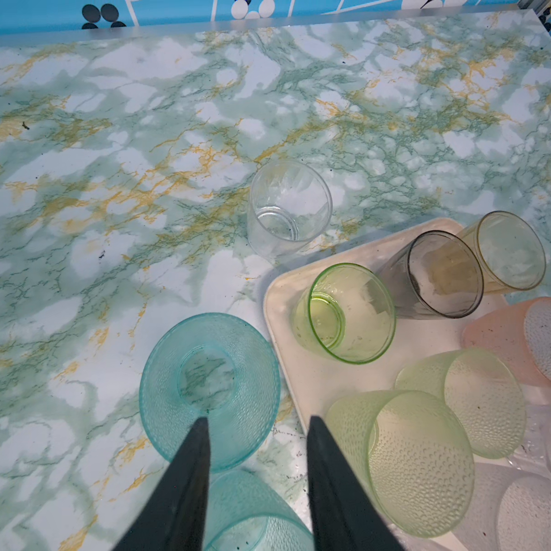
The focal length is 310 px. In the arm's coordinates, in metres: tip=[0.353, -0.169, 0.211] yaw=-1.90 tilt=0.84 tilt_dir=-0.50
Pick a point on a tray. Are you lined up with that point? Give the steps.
Tray: at (322, 379)
Spot straight below the gripper: (213, 397)
Offset right in the picture ≈ 0.103 m
Offset up in the picture ≈ 0.013 m
Picture right, in the arm's axes = (cos(yaw), sin(yaw)) = (cos(-1.90), sin(-1.90)) = (-0.323, -0.946)
Picture up, in the arm's axes = (-sin(yaw), cos(yaw)) = (0.946, -0.323)
Move = offset right × picture right + offset up × picture up = 0.103 × (-0.323, -0.946) + 0.013 × (0.946, -0.323) = (-0.021, -0.102) m
Goal = tip + move = (0.353, -0.169) + (-0.021, -0.102) = (0.332, -0.271) m
Distance to move = √((-0.021)² + (-0.102)²) = 0.104 m
Lined up (within 0.02 m)? 0.104 ≥ 0.02, so no
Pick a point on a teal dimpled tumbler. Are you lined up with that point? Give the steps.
Teal dimpled tumbler: at (211, 375)
Spot straight below the gripper: (213, 397)
Offset right in the picture ≈ -0.002 m
Offset up in the picture ≈ 0.017 m
Picture right, in the arm's axes = (cos(yaw), sin(yaw)) = (cos(-1.90), sin(-1.90)) = (-0.323, -0.946)
Picture up, in the arm's axes = (-sin(yaw), cos(yaw)) = (0.946, -0.323)
Move = offset right × picture right + offset up × picture up = -0.002 × (-0.323, -0.946) + 0.017 × (0.946, -0.323) = (0.017, -0.004) m
Goal = tip + move = (0.353, -0.169) + (0.017, -0.004) = (0.370, -0.173) m
Distance to move = √(0.017² + (-0.004)²) = 0.017 m
Lined up (within 0.02 m)? 0.017 < 0.02, so yes
